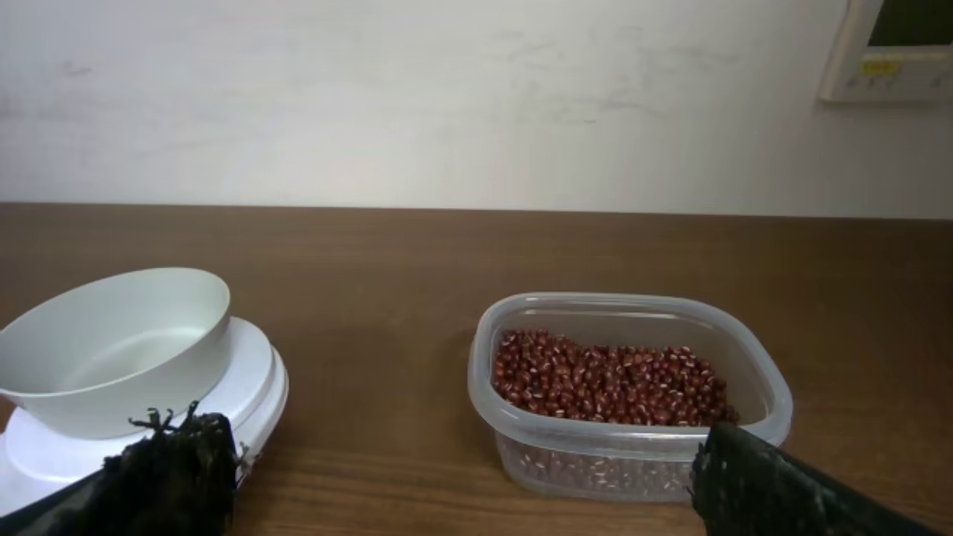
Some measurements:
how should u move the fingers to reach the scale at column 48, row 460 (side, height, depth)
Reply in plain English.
Move 8.9 inches to the left, 5.0 inches down and 4.5 inches forward.
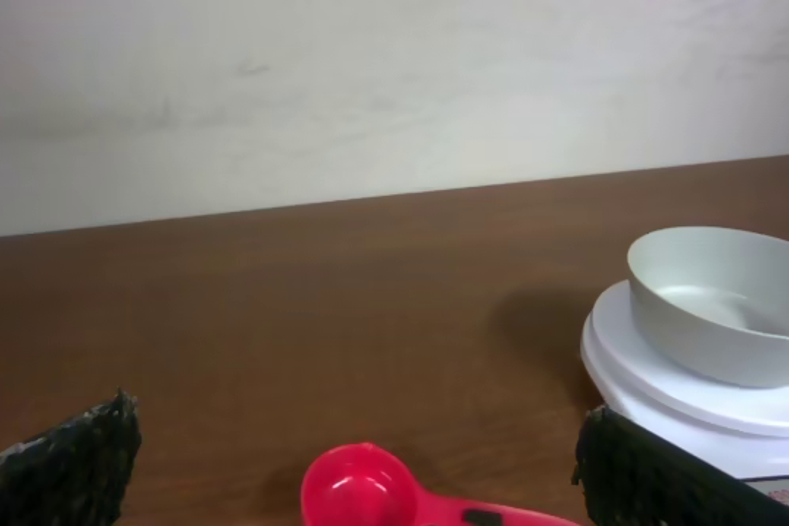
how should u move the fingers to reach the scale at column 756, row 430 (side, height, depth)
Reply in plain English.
Move 8.2 inches to the right, 4.7 inches down and 4.6 inches forward.
